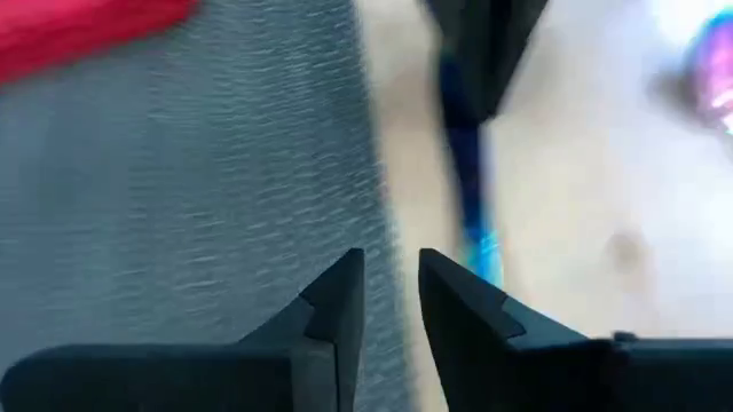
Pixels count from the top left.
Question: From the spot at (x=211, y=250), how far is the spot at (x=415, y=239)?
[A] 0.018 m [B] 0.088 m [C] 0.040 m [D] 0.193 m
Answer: [B]

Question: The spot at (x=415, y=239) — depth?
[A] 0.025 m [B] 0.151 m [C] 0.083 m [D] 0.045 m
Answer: [B]

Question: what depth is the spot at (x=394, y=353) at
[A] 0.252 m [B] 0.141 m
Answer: [B]

